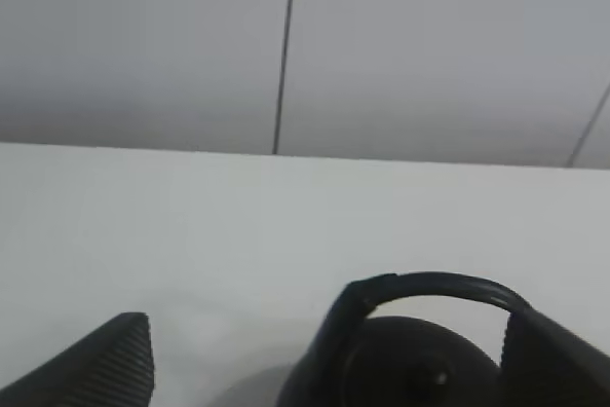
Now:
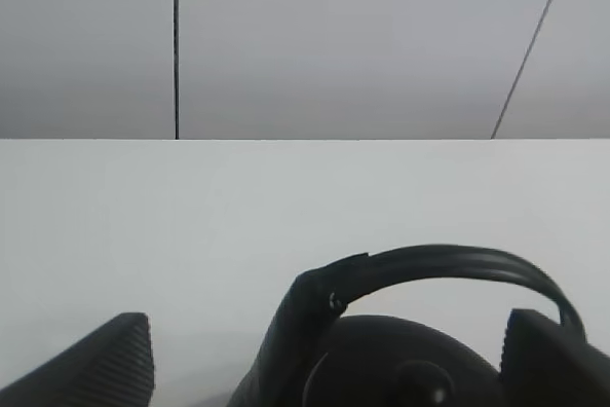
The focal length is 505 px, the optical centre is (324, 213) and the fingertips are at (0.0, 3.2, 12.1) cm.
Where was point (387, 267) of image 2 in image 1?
[408, 284]
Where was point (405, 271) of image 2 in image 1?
[420, 288]
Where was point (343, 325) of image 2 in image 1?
[373, 322]
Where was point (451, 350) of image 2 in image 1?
[456, 345]
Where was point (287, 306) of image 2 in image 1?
[337, 304]
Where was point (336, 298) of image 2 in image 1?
[369, 301]
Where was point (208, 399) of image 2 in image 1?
[276, 367]
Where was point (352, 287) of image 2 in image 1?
[381, 295]
